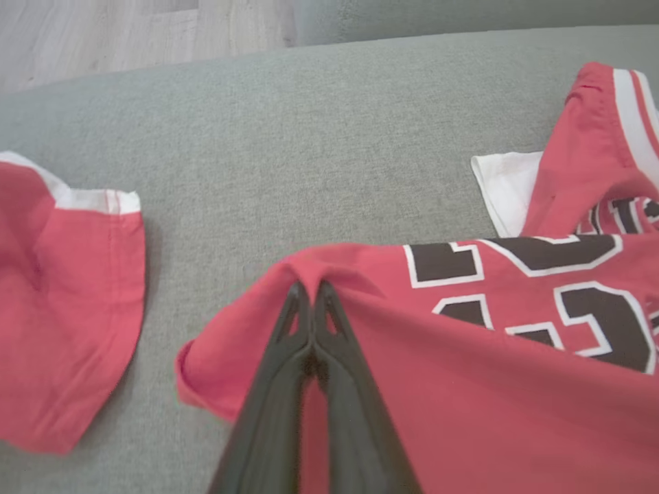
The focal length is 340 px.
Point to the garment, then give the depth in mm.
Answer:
[490,384], 125 mm

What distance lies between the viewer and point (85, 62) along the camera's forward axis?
0.855 m

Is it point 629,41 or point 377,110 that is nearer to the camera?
point 377,110

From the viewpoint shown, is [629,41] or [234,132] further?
[629,41]

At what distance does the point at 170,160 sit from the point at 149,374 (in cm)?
13.7

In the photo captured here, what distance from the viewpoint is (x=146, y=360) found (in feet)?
0.530

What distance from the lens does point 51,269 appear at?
17.0 cm

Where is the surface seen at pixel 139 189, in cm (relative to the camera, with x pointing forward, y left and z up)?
(20.9, 12.2, 3.7)

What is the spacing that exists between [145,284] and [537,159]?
244 millimetres

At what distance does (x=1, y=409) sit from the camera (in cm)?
12.4

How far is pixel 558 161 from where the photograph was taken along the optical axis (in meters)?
0.187

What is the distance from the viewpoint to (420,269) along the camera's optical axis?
0.483ft

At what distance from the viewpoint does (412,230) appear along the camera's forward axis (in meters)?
0.192

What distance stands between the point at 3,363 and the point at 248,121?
0.631ft

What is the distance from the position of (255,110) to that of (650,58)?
0.319 metres

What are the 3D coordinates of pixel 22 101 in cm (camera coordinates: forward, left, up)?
(27.0, 26.4, 12.6)

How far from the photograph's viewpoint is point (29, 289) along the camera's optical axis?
156mm

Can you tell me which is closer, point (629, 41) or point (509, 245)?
point (509, 245)
